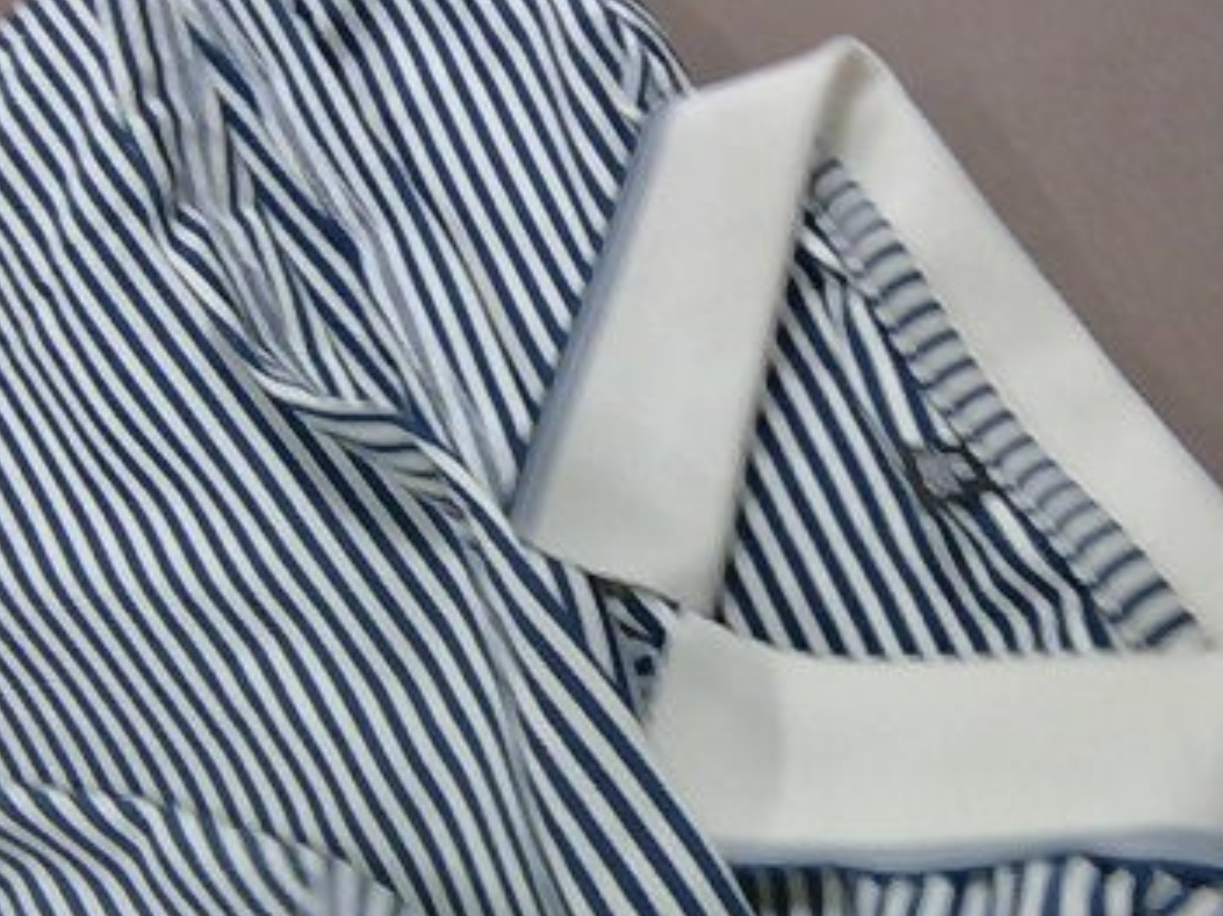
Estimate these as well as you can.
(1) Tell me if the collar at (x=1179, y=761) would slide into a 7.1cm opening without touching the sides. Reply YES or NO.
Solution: NO
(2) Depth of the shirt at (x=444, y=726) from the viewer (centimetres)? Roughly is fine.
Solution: Roughly 31cm.
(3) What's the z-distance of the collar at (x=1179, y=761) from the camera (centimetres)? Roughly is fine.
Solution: It's roughly 25cm from the lens.
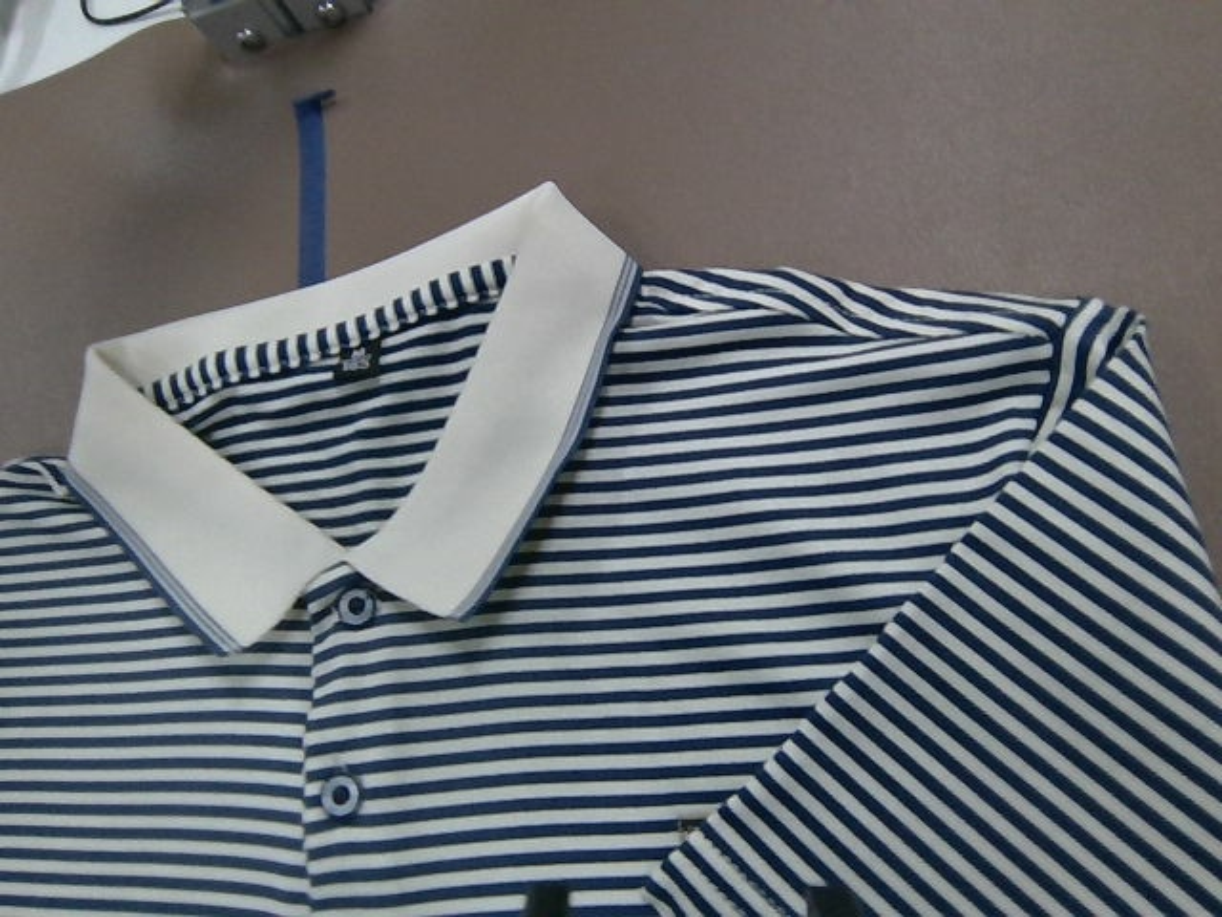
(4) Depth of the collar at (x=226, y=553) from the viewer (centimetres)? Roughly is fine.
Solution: Roughly 26cm.
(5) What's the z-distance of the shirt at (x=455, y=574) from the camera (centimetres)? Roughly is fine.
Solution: It's roughly 24cm from the lens.
